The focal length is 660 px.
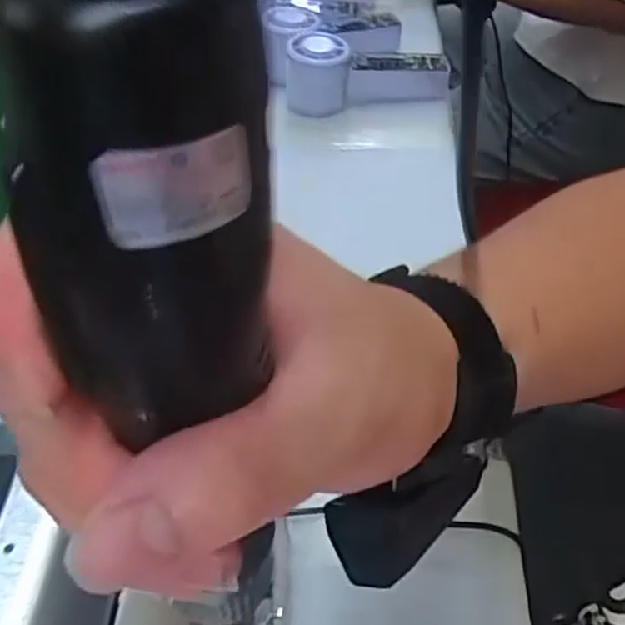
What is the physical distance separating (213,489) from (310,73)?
1.713 ft

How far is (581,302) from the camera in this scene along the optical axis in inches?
12.15

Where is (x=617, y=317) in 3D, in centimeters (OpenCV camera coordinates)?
(14.9, 0.3, 30.9)

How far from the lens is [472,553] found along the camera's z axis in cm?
34.8

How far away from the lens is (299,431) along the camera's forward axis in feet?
0.456

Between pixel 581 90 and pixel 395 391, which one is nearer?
pixel 395 391

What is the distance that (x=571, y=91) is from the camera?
2.559ft

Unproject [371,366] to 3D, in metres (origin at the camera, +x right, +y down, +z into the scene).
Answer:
(0.014, 0.013, 0.161)

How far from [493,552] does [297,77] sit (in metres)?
0.431

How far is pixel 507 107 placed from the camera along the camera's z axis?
31.91 inches

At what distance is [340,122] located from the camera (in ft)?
1.969

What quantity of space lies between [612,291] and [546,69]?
57.5 cm

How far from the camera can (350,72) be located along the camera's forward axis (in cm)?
59.6

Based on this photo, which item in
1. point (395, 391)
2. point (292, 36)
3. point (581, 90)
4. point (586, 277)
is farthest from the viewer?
point (581, 90)

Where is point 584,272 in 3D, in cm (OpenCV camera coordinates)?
(13.2, -1.9, 30.7)

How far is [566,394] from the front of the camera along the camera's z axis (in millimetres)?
310

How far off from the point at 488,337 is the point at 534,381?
98 mm

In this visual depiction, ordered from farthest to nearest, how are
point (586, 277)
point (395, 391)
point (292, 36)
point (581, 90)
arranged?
point (581, 90), point (292, 36), point (586, 277), point (395, 391)

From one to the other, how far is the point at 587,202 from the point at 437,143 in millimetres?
330

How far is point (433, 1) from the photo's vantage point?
791 millimetres

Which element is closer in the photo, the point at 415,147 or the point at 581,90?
the point at 415,147

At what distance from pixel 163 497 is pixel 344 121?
1.711ft

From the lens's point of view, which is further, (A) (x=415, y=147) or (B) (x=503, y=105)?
(B) (x=503, y=105)
